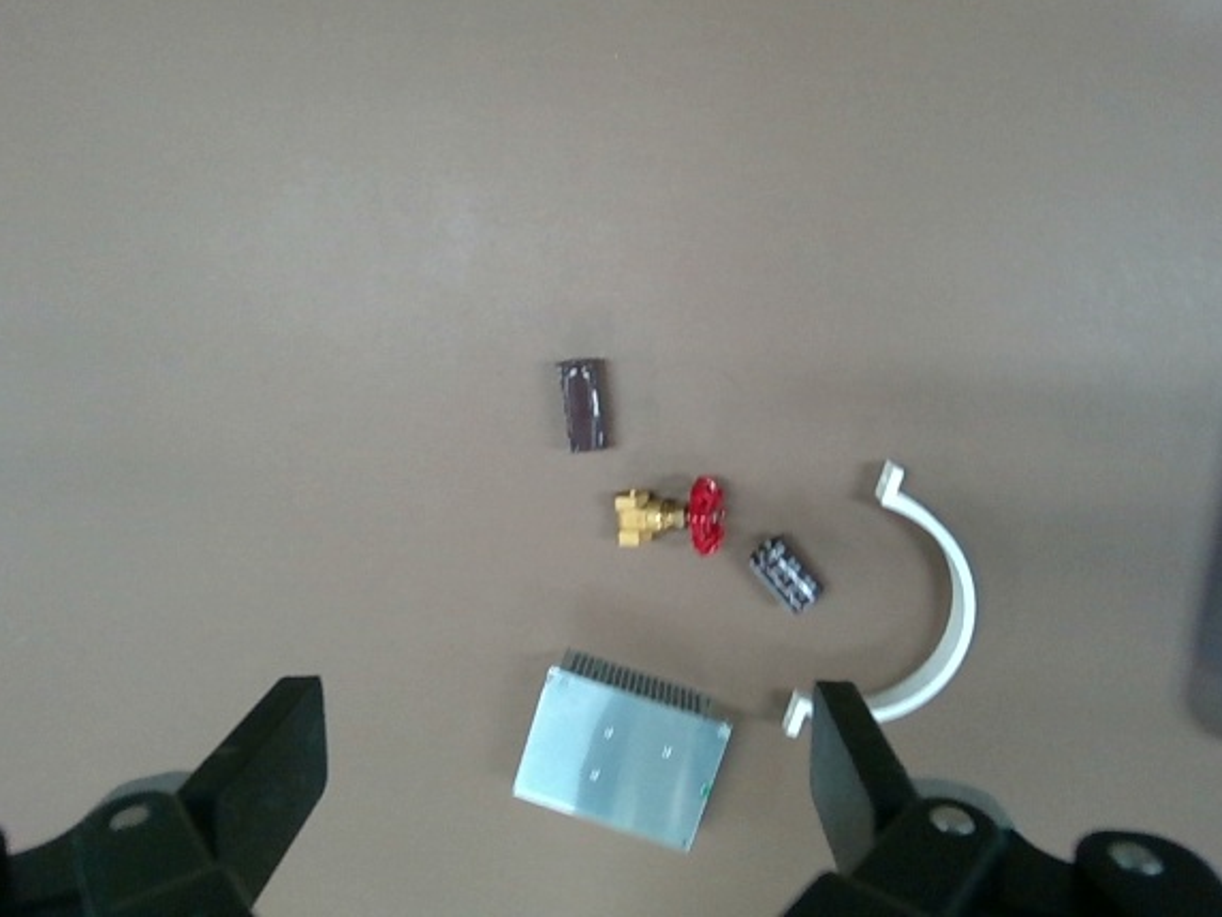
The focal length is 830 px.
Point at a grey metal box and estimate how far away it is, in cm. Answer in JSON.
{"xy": [624, 751], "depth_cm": 56.6}
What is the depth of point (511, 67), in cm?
55.6
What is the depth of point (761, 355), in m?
0.565
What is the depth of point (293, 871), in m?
0.639
